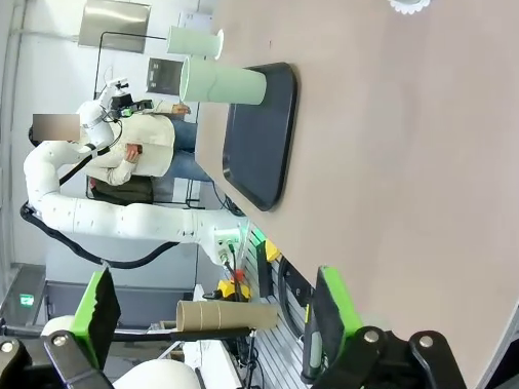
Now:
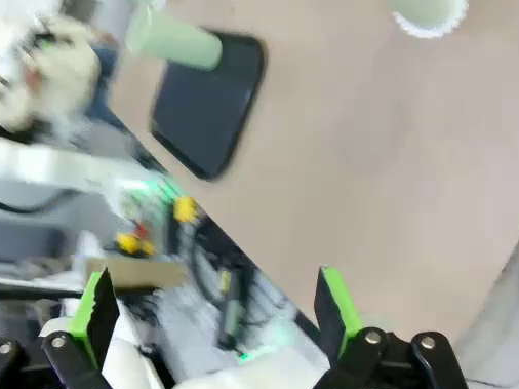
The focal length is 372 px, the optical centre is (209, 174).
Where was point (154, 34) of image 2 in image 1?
[195, 81]
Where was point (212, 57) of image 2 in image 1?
[261, 92]
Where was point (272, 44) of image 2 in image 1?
[301, 65]
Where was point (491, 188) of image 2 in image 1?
[513, 147]
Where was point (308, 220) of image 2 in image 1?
[349, 231]
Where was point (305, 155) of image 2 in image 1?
[339, 165]
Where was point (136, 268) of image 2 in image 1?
[225, 309]
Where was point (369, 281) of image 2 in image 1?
[409, 286]
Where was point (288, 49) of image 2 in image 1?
[314, 65]
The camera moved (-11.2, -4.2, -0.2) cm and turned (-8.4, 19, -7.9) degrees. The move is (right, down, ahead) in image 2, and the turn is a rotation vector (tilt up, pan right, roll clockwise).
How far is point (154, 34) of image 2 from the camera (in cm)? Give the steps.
In image 1: (195, 81)
Lens distortion: too large to triangulate
Estimated depth ≈ 58.6 cm
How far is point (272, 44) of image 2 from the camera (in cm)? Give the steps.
In image 1: (301, 65)
Lens distortion: too large to triangulate
Estimated depth ≈ 56.0 cm
